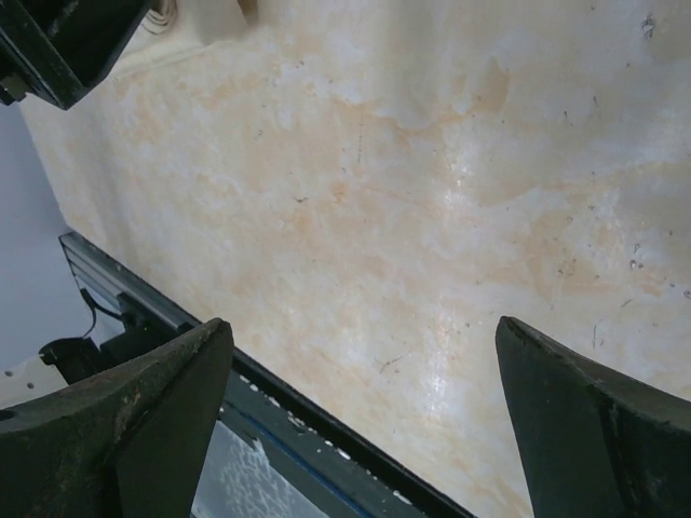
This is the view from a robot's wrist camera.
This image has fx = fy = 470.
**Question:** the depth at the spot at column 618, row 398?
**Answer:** 80 mm

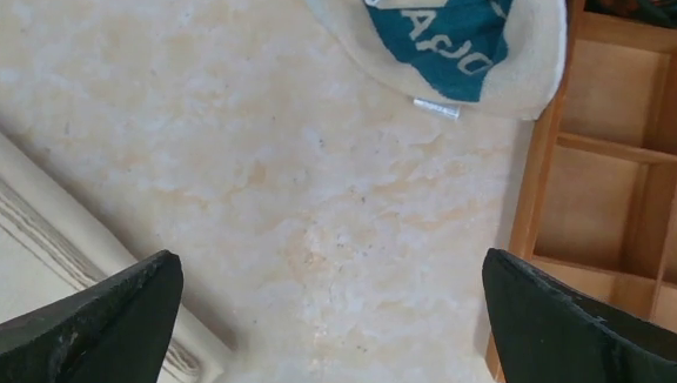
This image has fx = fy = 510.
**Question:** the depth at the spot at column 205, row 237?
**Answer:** 421 mm

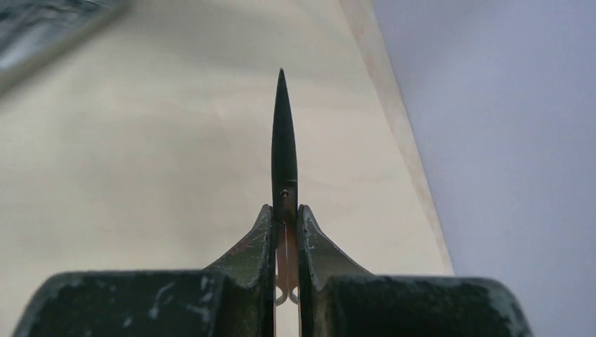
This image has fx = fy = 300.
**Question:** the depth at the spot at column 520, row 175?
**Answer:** 435 mm

